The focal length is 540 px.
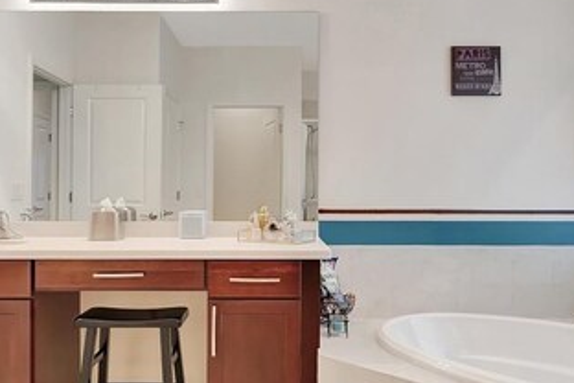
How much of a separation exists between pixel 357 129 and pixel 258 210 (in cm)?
63

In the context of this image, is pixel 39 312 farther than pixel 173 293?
No

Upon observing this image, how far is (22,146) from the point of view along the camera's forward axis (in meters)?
2.57

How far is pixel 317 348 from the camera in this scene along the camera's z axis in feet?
6.87

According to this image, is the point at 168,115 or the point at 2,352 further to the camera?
the point at 168,115

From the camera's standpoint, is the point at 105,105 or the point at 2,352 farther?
the point at 105,105

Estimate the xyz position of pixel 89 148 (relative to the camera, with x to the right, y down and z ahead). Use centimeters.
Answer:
(-96, -21, 258)

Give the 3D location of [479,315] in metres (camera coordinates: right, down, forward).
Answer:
(0.88, 0.57, 2.49)

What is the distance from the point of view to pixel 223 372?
2.08m

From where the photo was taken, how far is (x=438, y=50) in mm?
2643

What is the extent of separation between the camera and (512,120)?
8.72 ft

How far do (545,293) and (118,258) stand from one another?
2.02m

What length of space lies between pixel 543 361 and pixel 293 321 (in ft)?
3.82

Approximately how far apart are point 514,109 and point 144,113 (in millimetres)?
1802

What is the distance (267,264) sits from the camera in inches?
82.6

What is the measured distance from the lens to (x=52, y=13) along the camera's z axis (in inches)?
102

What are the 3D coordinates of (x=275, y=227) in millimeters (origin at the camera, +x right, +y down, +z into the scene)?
(-58, 168, 2522)

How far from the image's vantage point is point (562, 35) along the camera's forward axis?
265 cm

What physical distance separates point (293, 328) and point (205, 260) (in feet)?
1.42

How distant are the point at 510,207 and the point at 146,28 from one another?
198 centimetres

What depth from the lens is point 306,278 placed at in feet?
6.92
